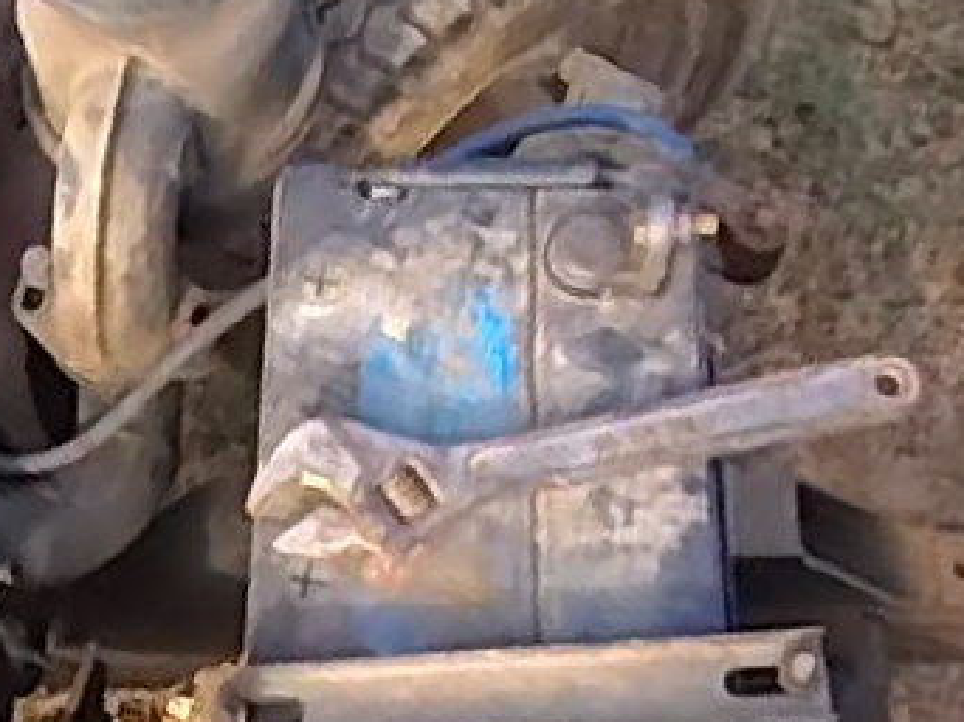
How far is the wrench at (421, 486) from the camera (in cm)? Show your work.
Edge pixels: (249, 490), (903, 419)
True size across the line of sight ≈ 23.5 cm
Size in the image = √((903 − 249)² + (490 − 419)²) = 658 px
Focal length ≈ 1640 px
Distance = focal length × true size / size in the image = 1640 × 23.5 / 658 = 58.6 cm
